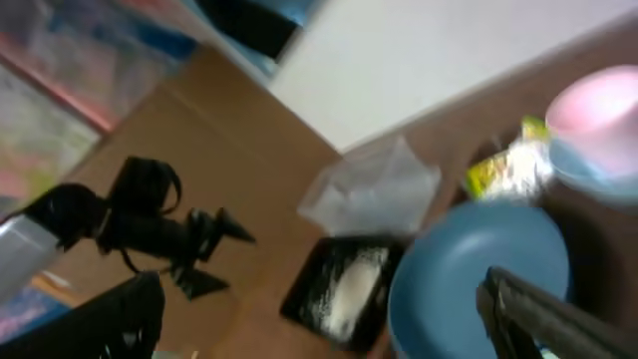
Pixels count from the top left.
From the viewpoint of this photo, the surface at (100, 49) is 93 centimeters away.
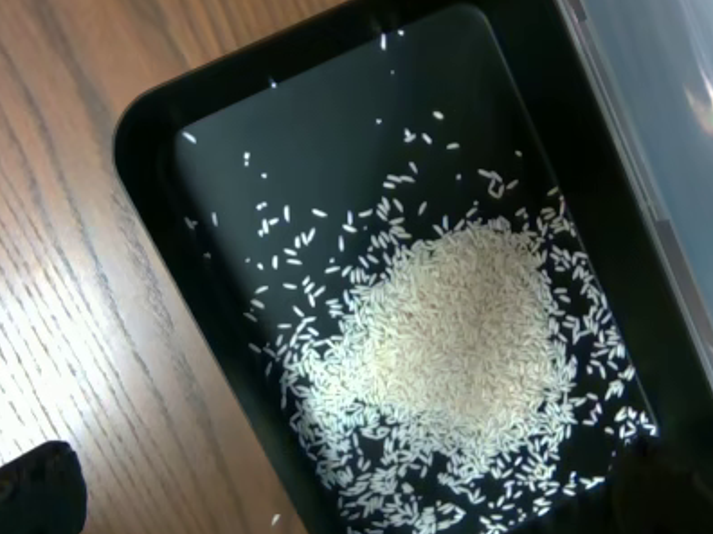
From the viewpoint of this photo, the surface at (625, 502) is 9 centimeters away.
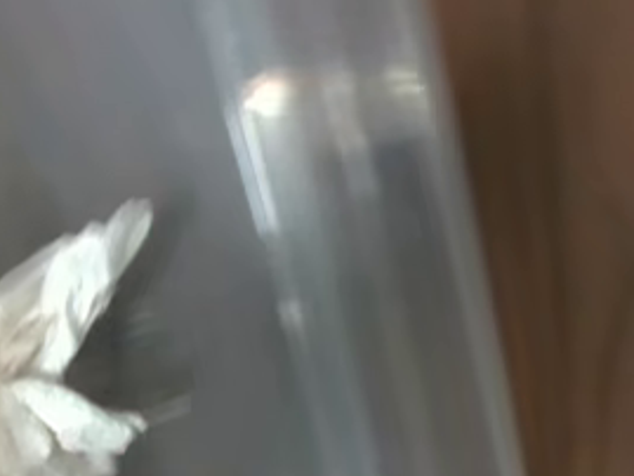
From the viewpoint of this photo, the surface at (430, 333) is 28 centimeters away.
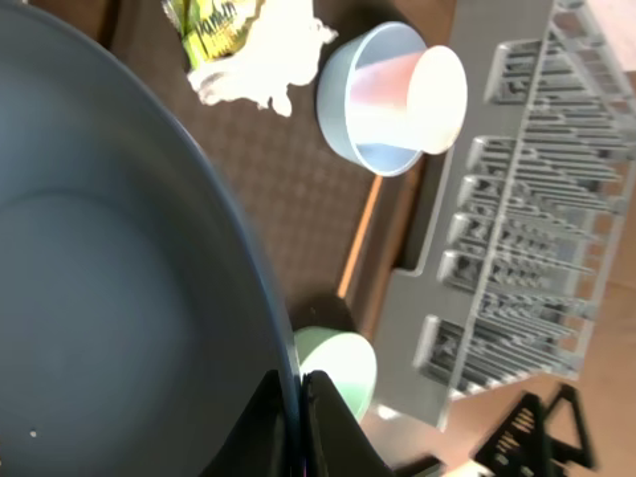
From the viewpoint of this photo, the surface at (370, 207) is 44 centimeters away.
